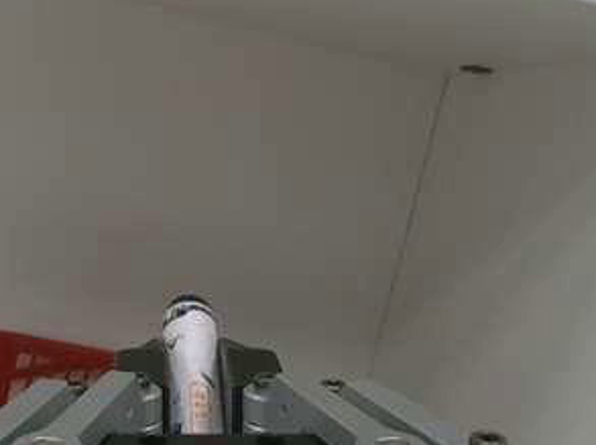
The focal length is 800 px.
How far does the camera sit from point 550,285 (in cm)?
35.3

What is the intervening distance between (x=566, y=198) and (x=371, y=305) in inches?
7.23

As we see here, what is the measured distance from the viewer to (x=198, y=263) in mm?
489

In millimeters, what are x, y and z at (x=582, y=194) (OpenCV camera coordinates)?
(112, -12, 344)

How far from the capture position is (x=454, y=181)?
0.465m

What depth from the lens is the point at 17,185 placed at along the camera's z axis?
18.09 inches

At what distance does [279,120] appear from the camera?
48.7 centimetres

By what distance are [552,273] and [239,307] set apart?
204mm

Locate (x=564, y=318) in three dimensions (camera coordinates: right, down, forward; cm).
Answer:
(10.3, 3.7, 33.8)

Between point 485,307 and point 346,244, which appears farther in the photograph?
point 346,244

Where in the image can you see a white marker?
[188,362]

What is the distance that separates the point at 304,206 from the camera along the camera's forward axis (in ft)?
1.633

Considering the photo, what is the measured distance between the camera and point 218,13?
0.437m

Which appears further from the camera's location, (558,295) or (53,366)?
(53,366)

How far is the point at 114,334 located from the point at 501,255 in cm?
23.1

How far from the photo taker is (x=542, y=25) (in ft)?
1.020

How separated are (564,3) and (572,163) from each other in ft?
0.340

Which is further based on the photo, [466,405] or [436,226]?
[436,226]
